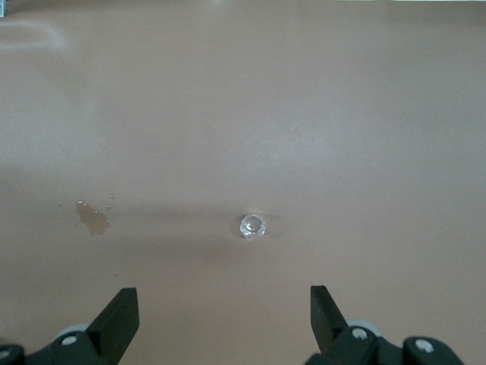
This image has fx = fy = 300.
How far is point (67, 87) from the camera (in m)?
0.65
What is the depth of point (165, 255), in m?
0.66
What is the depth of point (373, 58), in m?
0.63
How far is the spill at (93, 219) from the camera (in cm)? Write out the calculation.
True size ~ 8.7 cm
Edges: (80, 201), (103, 232)
Size in pixels = sqrt((103 - 80)**2 + (232 - 201)**2) = 39 px
Distance from the camera = focal length * true size / size in pixels = 300 * 8.7 / 39 = 66.9 cm
